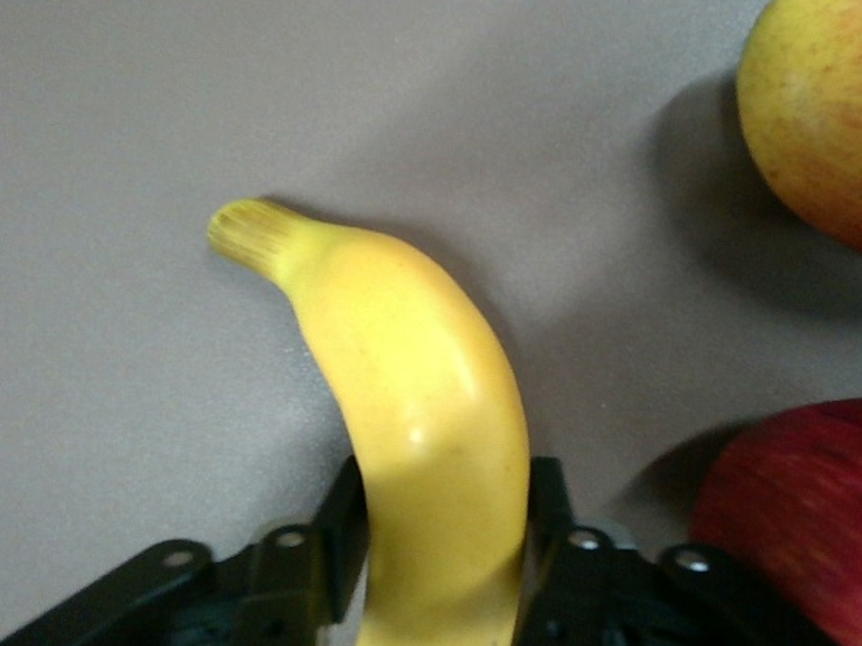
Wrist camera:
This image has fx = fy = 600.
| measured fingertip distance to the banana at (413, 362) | 6.0cm |
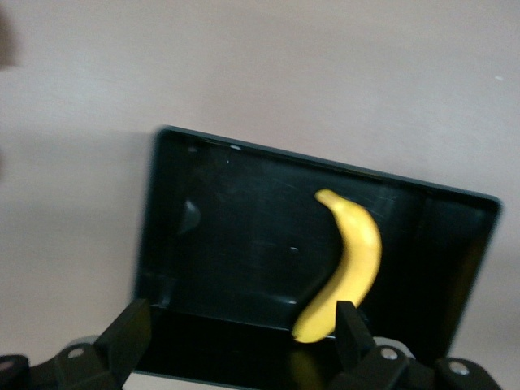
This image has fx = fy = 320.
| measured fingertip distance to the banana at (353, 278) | 22.5cm |
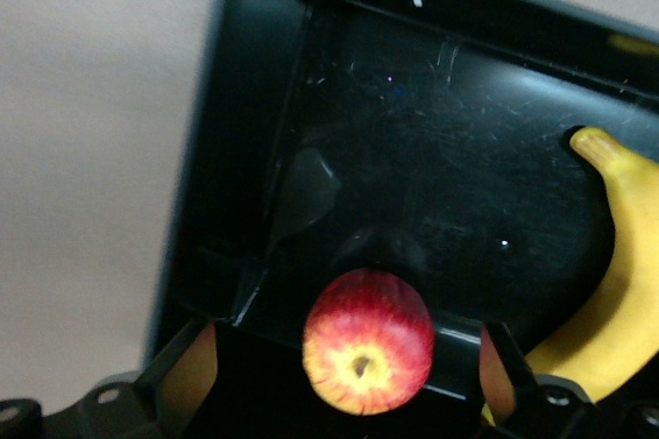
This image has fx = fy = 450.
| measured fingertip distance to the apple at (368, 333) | 5.9cm |
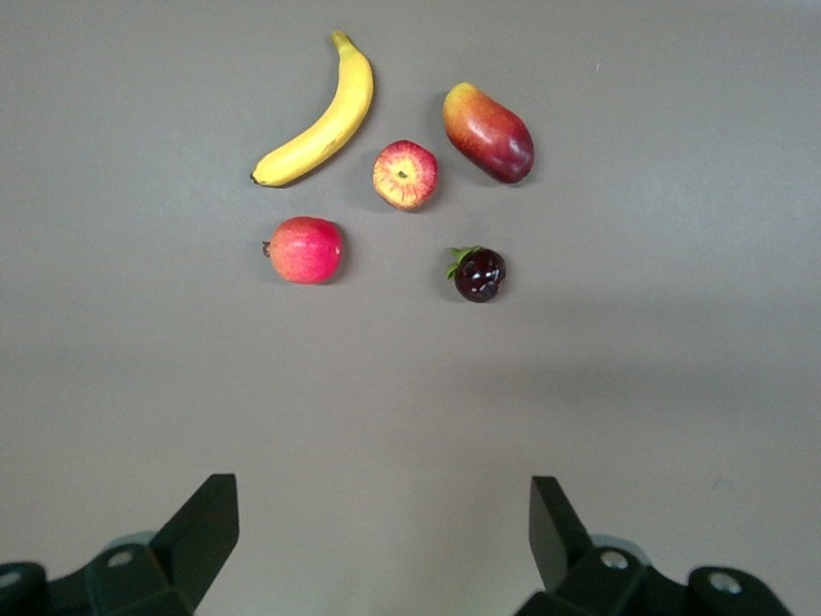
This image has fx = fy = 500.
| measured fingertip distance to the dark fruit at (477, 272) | 40.2cm |
